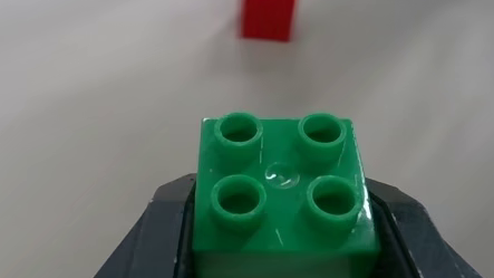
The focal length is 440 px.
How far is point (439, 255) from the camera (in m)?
0.066
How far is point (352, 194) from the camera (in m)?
0.074
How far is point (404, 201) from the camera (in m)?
0.078
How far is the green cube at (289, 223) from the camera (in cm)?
7.6
